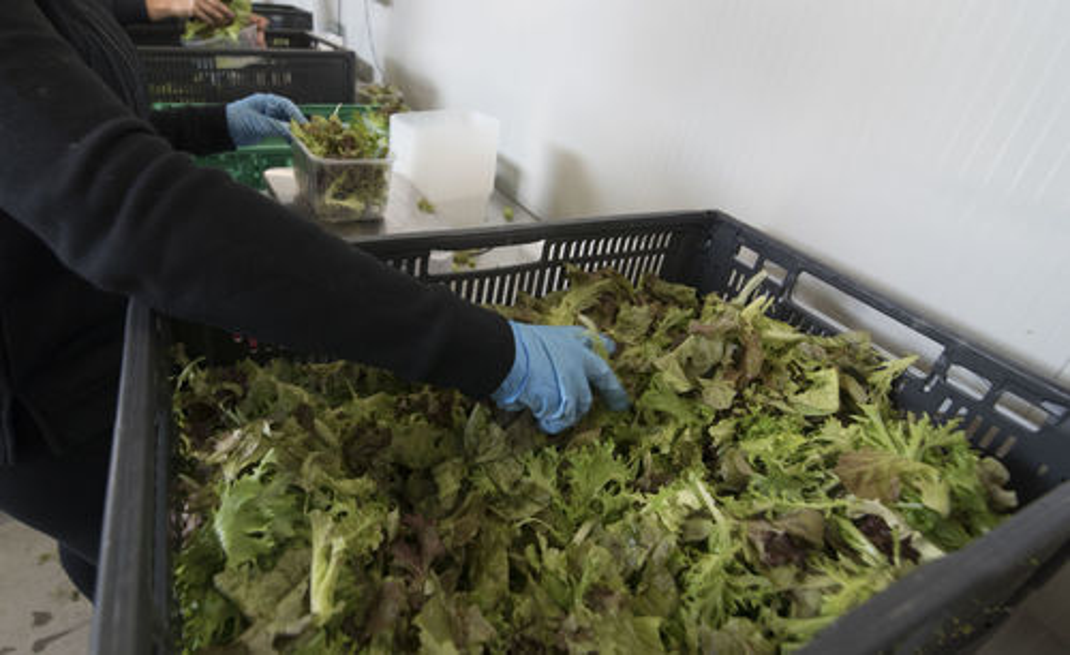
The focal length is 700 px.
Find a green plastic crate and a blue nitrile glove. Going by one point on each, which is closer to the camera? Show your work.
Green plastic crate: pixel (268, 148), depth ≈ 129.8 cm
Blue nitrile glove: pixel (557, 375), depth ≈ 72.8 cm
Depths: 72.8 < 129.8
Closer: blue nitrile glove
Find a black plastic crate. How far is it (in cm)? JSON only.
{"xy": [249, 73], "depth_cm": 142.4}
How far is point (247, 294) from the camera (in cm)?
55.0
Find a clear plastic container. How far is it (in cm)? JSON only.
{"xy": [341, 185], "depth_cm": 115.3}
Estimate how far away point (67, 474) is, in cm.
76.1
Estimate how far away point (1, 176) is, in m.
0.514
